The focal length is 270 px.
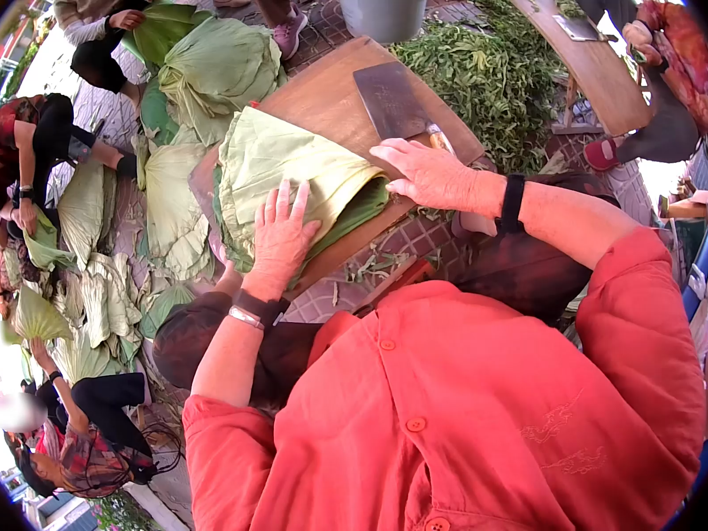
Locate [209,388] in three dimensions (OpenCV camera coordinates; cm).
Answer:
(-18.2, 15.7, 28.5)

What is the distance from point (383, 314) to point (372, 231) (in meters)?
0.157

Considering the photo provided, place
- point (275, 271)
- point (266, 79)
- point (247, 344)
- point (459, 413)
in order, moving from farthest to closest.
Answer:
1. point (266, 79)
2. point (275, 271)
3. point (247, 344)
4. point (459, 413)

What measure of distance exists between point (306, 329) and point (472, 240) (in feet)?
1.584

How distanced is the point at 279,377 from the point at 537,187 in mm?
428

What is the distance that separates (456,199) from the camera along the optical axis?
0.286 m

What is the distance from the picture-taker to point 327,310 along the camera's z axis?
2.422 feet

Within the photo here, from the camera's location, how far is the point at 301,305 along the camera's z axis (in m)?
0.747

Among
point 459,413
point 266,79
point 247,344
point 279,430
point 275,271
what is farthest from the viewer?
point 266,79

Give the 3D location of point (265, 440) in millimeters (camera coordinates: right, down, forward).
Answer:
(-103, 206, 259)

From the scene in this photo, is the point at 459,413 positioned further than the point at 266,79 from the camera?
No

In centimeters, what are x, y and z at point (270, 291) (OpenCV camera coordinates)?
(-11.1, 3.5, 35.1)

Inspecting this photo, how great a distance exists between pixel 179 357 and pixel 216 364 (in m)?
0.075

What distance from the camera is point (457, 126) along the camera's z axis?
1.276 ft

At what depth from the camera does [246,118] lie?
40.8 cm

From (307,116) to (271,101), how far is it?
0.086 meters

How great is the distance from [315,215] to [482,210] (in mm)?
249

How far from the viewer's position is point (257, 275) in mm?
355

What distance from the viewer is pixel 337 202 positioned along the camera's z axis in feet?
1.295

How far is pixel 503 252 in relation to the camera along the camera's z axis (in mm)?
359

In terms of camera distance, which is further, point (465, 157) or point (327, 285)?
point (327, 285)

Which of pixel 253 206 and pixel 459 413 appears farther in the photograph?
pixel 253 206

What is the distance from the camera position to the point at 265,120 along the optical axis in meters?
0.402
